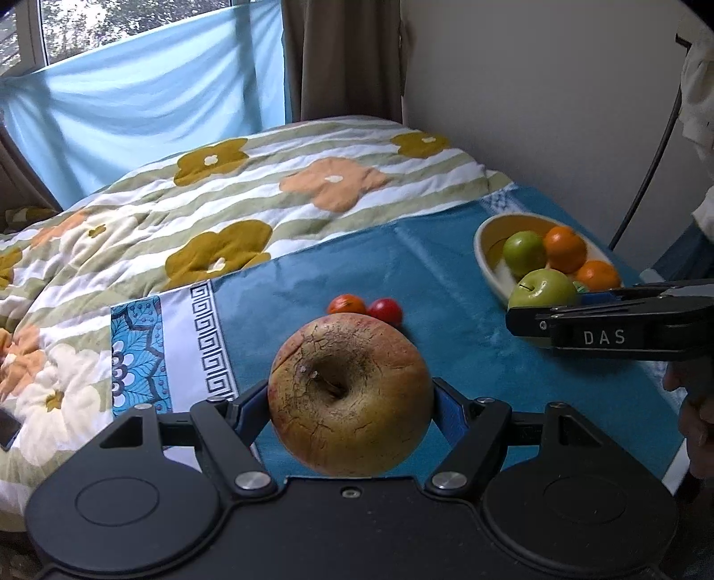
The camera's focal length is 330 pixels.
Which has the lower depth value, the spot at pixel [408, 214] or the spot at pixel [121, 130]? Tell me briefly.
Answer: The spot at pixel [408, 214].
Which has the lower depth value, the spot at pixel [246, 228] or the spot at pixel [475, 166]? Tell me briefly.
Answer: The spot at pixel [246, 228].
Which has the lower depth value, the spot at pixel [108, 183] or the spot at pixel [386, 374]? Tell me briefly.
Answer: The spot at pixel [386, 374].
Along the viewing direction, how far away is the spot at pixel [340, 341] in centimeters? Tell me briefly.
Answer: Looks like 12.2 centimeters.
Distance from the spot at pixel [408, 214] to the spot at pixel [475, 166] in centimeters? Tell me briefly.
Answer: Looks like 31.4 centimeters.
